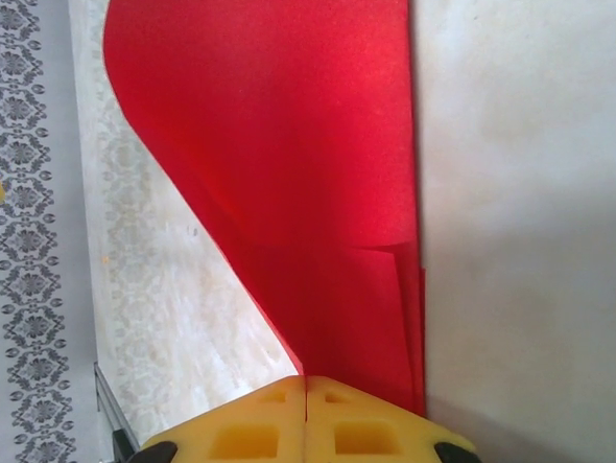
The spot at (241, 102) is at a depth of 0.11 m.
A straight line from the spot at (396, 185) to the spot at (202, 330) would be 0.13 m long.
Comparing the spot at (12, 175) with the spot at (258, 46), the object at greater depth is the spot at (12, 175).
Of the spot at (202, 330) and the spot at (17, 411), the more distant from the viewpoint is the spot at (17, 411).
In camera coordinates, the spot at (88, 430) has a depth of 0.57 m.
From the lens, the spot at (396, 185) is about 0.08 m away.
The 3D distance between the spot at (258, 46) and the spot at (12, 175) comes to 0.57 m.
